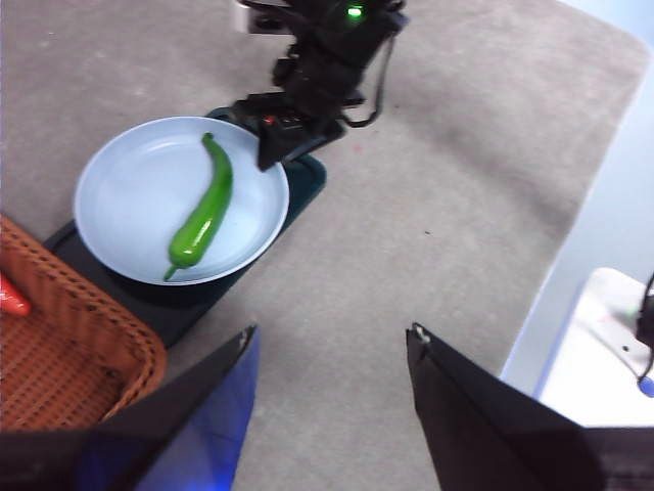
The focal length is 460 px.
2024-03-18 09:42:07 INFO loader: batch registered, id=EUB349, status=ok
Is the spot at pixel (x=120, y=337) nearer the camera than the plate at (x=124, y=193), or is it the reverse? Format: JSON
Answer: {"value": "spot at pixel (x=120, y=337)"}
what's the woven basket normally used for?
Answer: it's normally used for holding or carrying things like food.
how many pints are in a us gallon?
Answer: there are 8 pints in a us gallon.
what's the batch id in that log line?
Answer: it's EUB349
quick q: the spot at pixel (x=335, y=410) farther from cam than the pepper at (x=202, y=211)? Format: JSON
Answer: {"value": false}
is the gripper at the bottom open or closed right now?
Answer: it's open
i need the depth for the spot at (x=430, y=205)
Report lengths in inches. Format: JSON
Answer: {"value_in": 19.9}
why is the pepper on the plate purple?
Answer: the pepper on the plate isn't purple, it's green.
